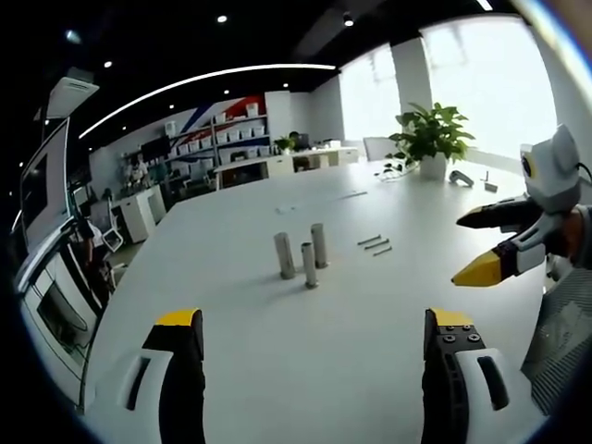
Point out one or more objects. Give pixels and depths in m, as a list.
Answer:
- pins (309,265): 0.242 m

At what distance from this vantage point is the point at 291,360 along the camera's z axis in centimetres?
15.7

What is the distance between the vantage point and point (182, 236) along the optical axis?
0.464m

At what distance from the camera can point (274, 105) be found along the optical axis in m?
4.547

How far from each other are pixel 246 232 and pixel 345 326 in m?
0.322

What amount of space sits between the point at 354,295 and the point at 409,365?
0.375 feet

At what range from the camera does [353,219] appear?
436 millimetres

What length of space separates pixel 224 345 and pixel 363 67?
14.257 ft

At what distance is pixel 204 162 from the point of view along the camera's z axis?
4292 mm

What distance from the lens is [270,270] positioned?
298mm

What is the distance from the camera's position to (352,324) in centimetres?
19.0

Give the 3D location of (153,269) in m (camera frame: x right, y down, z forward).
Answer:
(-0.332, 0.092, 0.317)

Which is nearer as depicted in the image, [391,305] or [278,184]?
[391,305]

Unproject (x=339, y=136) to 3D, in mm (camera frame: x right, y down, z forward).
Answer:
(751, -2143, 4290)

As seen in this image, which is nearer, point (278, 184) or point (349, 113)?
point (278, 184)

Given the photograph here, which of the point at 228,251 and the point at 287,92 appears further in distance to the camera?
the point at 287,92

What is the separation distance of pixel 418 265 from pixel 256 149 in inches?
198.14

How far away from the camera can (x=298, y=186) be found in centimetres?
79.4
